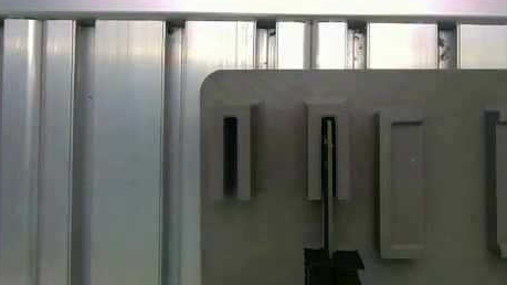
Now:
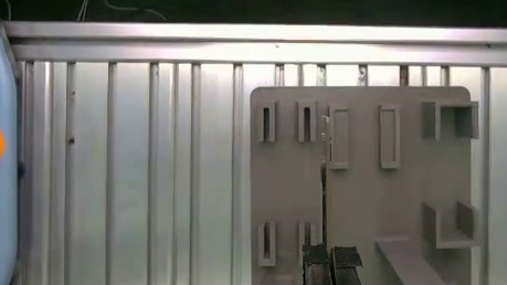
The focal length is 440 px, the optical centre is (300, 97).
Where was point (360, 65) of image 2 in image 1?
[440, 25]
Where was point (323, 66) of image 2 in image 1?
[359, 27]
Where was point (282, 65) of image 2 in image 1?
[271, 24]
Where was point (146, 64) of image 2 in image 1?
out of view
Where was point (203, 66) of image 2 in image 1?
[102, 27]
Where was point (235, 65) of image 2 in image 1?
[171, 24]
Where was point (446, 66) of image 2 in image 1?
out of view
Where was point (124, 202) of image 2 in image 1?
out of view
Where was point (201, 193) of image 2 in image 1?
out of view
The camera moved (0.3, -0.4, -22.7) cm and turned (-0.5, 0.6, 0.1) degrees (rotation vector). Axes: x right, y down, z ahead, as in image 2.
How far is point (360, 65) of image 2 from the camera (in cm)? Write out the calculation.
In image 1: (440, 25)
Lens distortion: small
Corrected for the turn = (440, 25) rotated by (0.5, -0.6, -0.1) degrees = (435, 21)
Parallax in x = 435 − 360 = 75 px
Pixels from centre = 435 − 300 = 135 px
Depth = (focal length × move right − pixels from centre × move ahead) ÷ parallax = (440 × 0.3 − 135 × (-22.7)) ÷ 75 = (132 − (-3064.5)) ÷ 75 = 3196.5 ÷ 75 = 42.6 cm
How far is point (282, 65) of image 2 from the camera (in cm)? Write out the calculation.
In image 1: (271, 24)
Lens distortion: small
Corrected for the turn = (271, 24) rotated by (0.5, -0.6, -0.1) degrees = (266, 20)
Parallax in y = 20 − 65 = -45 px
Pixels from centre = 20 − 97 = -77 px
Depth = (focal length × move down − pixels from centre × move ahead) ÷ parallax = (440 × (-0.4) − (-77) × (-22.7)) ÷ (-45) = (-176 − 1747.9) ÷ (-45) = -1923.9 ÷ (-45) = 42.8 cm
